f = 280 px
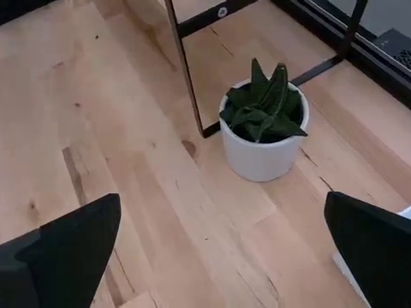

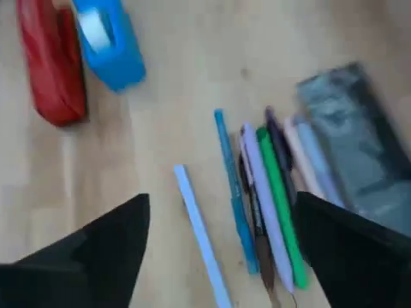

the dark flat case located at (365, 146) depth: 0.229 m
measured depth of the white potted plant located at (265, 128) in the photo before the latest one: 0.219 m
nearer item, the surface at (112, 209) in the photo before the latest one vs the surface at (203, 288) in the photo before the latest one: The surface at (112, 209) in the photo before the latest one
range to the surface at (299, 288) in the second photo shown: 0.219 m
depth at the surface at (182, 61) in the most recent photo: 0.307 m
